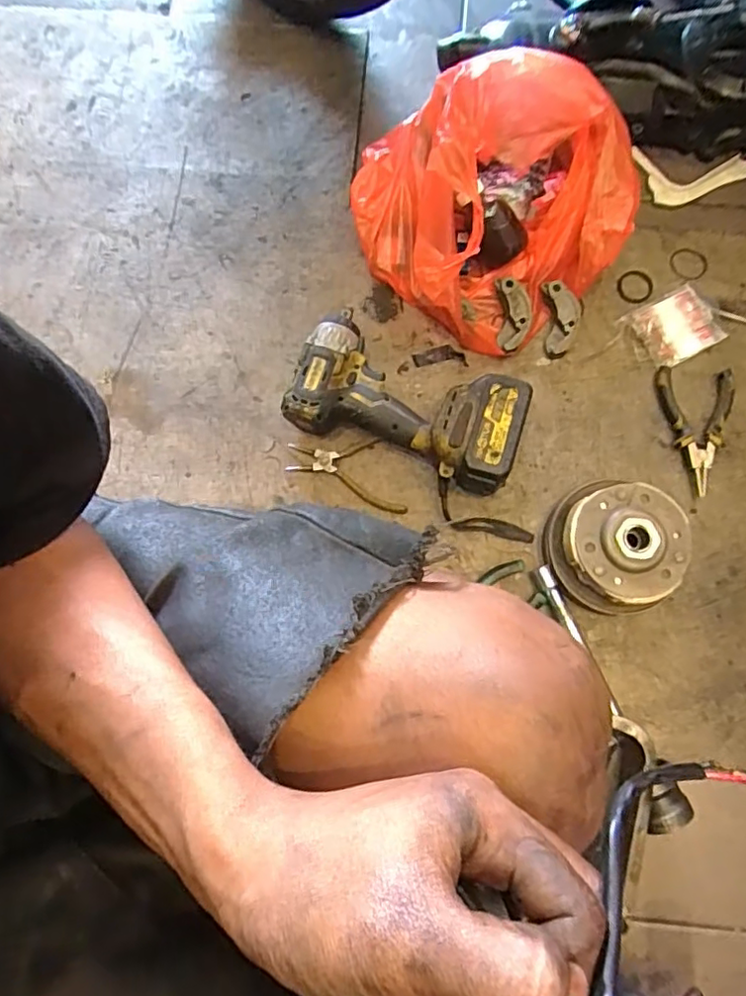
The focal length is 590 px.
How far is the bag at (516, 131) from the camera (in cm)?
69.1
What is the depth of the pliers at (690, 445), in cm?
68.1
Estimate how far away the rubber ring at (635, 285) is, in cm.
73.4
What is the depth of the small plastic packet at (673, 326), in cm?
71.5
